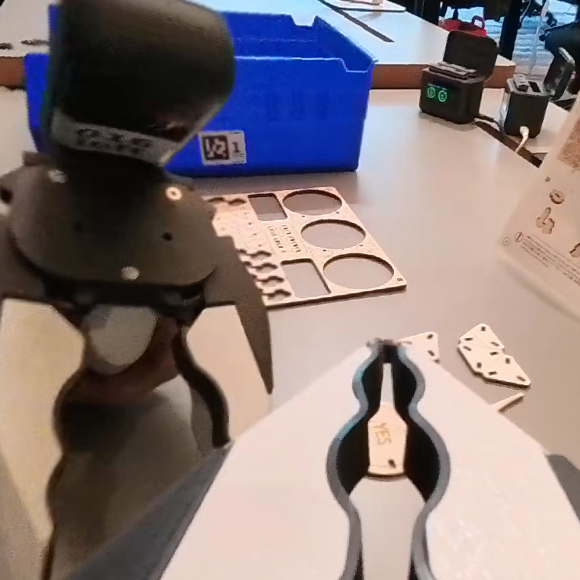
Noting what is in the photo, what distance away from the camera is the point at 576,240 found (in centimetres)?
36.8

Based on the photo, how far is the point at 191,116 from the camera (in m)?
0.192

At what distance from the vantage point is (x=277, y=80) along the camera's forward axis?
521mm

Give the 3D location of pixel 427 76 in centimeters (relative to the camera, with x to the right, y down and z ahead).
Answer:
(18.4, -26.9, 74.2)

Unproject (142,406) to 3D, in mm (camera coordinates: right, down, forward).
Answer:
(-77, 65, 303)

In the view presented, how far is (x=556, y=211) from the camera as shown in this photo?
384 millimetres

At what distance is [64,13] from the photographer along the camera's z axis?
0.164 m

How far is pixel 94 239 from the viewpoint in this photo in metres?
0.221

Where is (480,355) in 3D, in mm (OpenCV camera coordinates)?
(121, 41, 326)

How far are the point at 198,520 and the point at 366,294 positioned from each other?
0.323m

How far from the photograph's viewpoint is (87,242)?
0.720 feet

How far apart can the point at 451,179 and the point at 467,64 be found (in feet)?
0.839

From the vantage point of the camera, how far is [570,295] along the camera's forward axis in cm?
36.6

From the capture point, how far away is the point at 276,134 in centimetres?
55.1

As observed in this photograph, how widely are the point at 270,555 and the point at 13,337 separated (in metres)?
0.154
